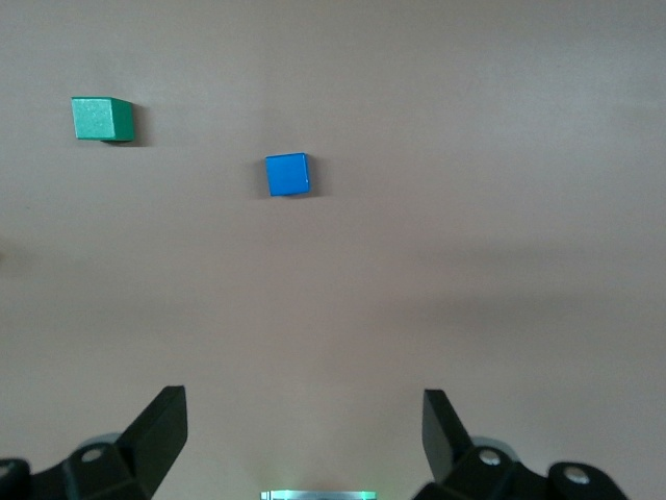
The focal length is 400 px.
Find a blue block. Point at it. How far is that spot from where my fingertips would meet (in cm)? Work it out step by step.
Where the fingertips would meet: pixel (309, 398), depth ≈ 16.4 cm
Blue block: pixel (288, 173), depth ≈ 50.5 cm
Forward = object depth − fingertip depth = 50.5 − 16.4 = 34.1 cm
Right of the fingertips ≈ -4.8 cm
Down from the fingertips ≈ -15.8 cm
Distance = √(forward² + right² + down²) = √(34.1² + (-4.8)² + (-15.8)²) = 37.9 cm
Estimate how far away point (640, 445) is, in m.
0.655
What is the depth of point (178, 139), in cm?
54.0
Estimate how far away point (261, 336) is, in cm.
60.4
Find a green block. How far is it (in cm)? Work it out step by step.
Pixel: (102, 117)
Edges: (103, 97), (103, 141)
Span in pixels = 141 − 97 = 44 px
Real span ≈ 5.1 cm
Depth = focal length × real span ÷ span in pixels = 400 × 5.1 ÷ 44 = 46.4 cm
